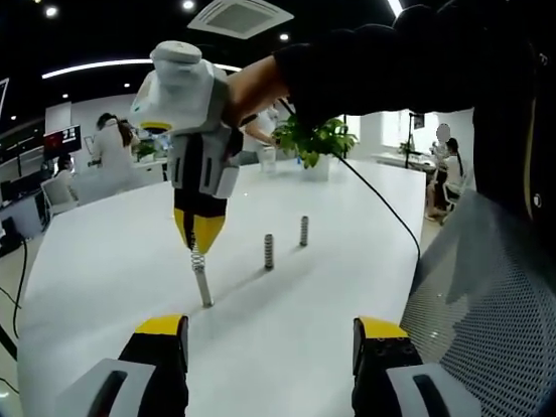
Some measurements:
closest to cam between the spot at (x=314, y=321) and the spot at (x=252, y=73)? spot at (x=252, y=73)
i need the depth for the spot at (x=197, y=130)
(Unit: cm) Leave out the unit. 17.7
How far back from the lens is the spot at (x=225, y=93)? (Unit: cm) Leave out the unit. 16.1
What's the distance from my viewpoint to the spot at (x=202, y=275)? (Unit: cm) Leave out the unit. 22.9
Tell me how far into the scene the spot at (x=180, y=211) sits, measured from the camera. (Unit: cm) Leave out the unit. 21.2
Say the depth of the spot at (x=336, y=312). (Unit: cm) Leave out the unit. 23.6
